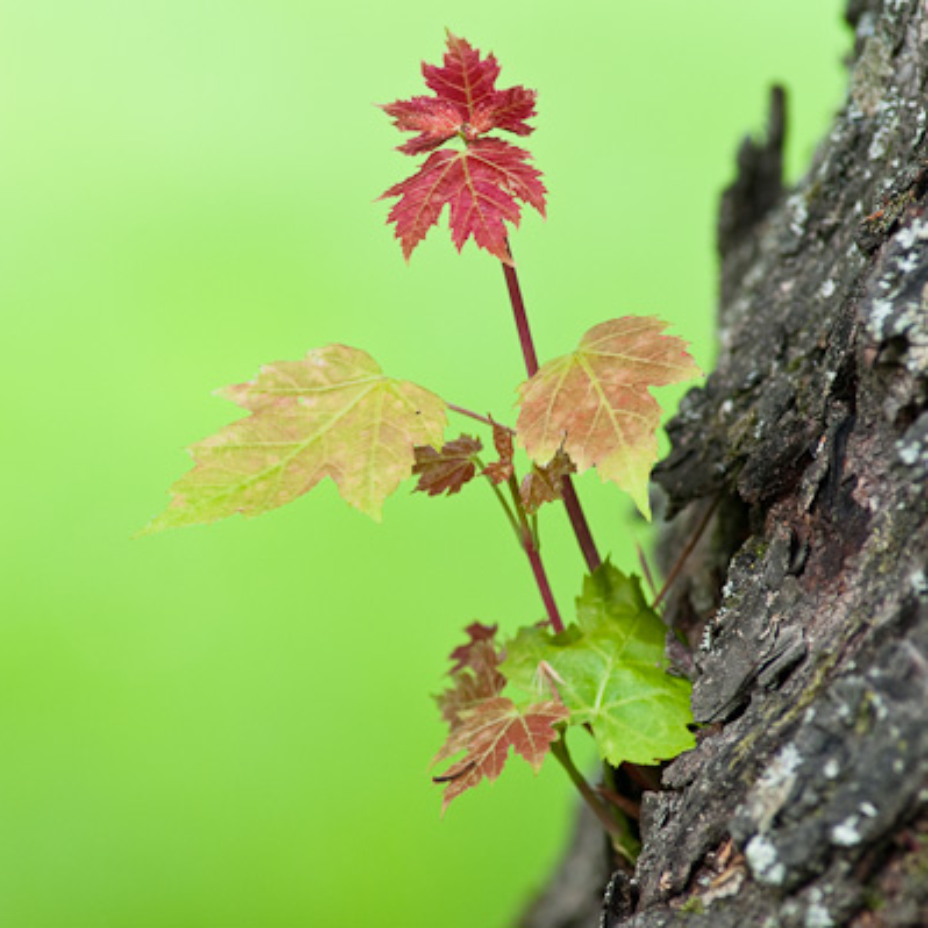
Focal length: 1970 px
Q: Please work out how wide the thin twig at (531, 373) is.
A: 2 mm
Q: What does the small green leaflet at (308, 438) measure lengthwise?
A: 51 mm
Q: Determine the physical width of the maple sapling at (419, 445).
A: 88 mm
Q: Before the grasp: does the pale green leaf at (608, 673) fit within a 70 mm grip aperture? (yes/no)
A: yes
